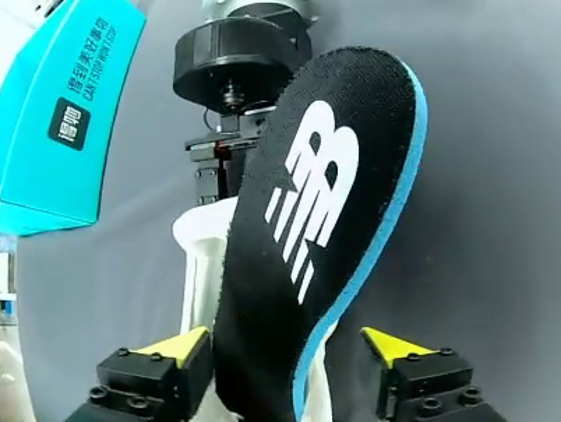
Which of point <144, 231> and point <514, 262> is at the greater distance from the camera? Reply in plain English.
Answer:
I think point <144, 231>.
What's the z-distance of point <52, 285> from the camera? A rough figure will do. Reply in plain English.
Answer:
0.34 m from the camera.
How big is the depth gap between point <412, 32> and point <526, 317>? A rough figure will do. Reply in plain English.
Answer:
The gap is 0.08 m.
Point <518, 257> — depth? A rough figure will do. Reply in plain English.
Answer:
Somewhere near 0.17 m.
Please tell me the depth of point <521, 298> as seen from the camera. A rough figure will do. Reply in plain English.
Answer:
0.16 m or so.
